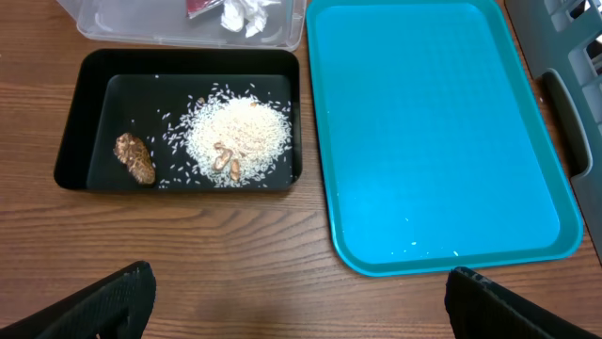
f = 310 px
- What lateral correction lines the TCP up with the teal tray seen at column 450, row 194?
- 18.6 centimeters to the right.
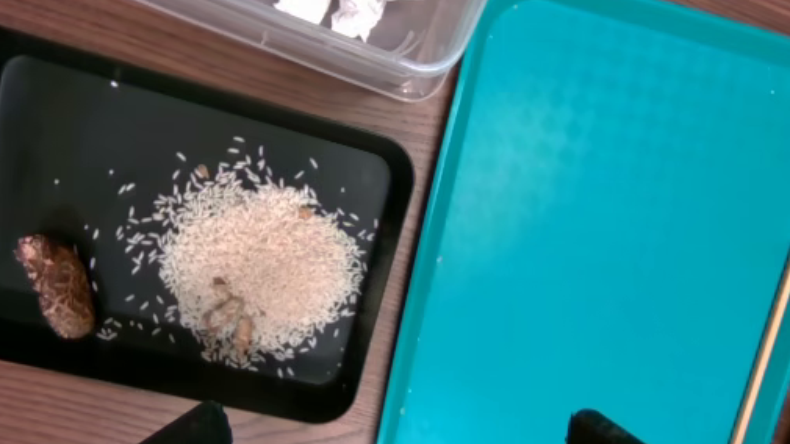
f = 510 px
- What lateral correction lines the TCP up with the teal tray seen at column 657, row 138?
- 18.4 centimeters to the right.
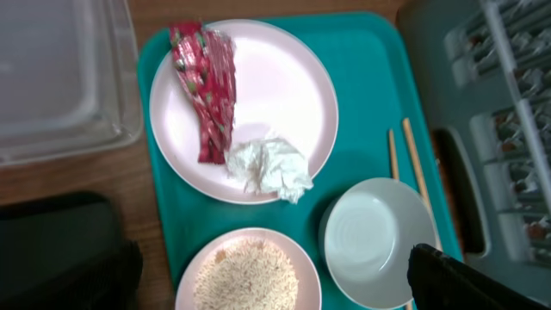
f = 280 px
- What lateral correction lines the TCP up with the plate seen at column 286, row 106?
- 1.1 centimeters to the right.
